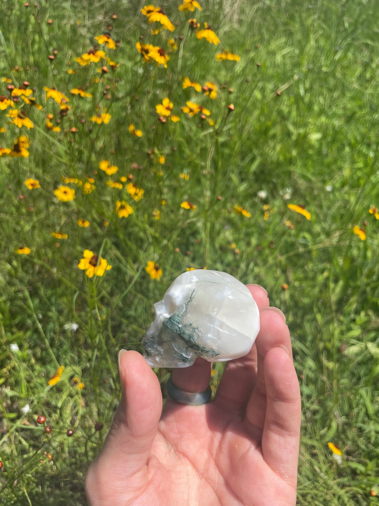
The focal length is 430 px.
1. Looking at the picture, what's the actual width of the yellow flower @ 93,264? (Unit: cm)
3.0 centimetres.
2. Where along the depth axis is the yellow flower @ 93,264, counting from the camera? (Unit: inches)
16.6 inches.
